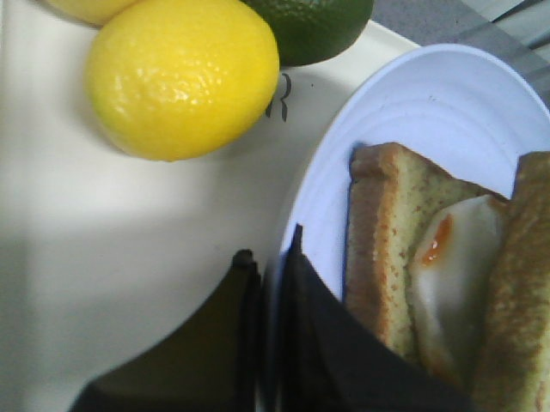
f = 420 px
Point (129,180) has a depth from the camera of 17.1 cm.
From where the picture was taken, point (510,324) is about 13.8 cm away.
Looking through the camera, point (362,158) is about 17.3 cm away.
Point (73,251) has a depth from the camera of 15.2 cm.
Relative to the camera, point (78,302) sits at a depth of 14.9 cm.
The image puts point (11,190) at a depth of 14.2 cm.
The image puts point (245,154) at a depth of 21.3 cm.
